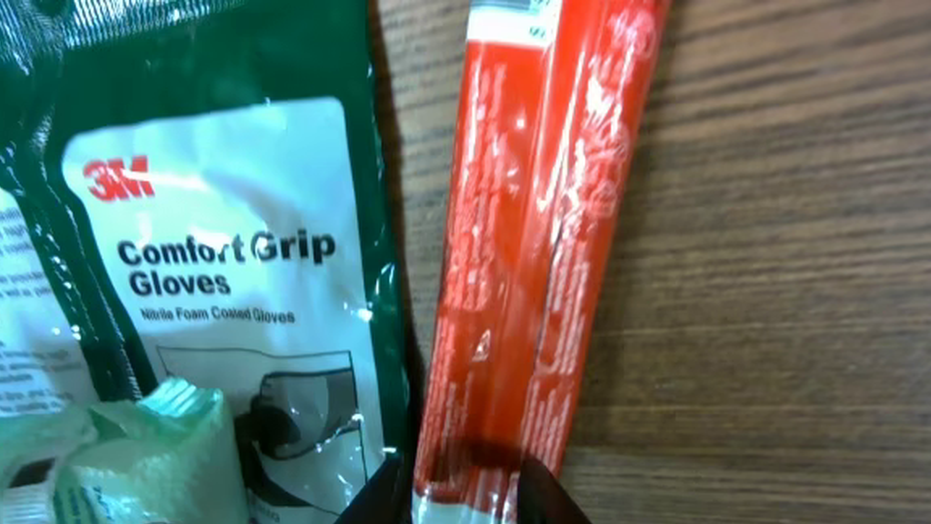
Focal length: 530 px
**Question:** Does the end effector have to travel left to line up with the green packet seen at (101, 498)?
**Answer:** yep

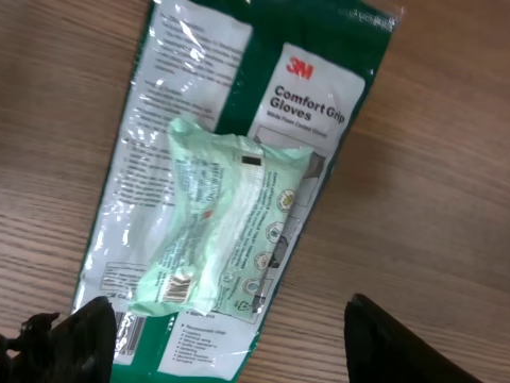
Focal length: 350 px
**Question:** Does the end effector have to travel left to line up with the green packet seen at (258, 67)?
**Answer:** nope

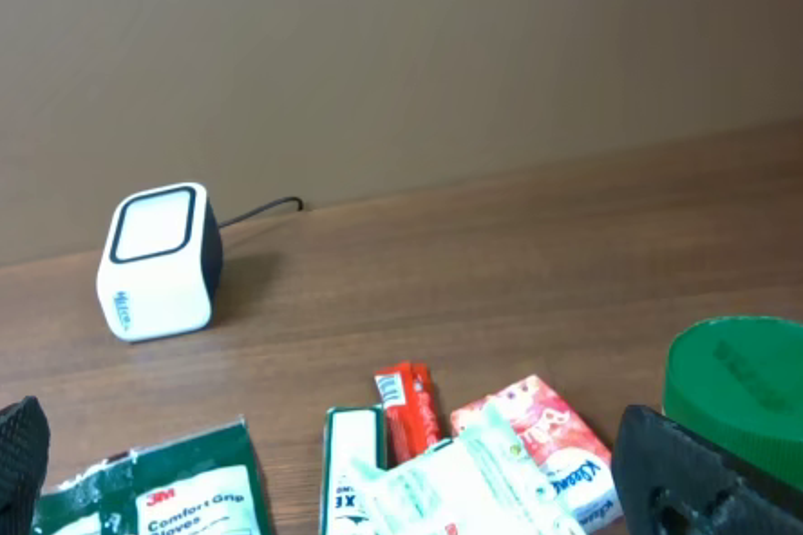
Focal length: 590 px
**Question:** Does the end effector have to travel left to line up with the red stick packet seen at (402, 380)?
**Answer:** nope

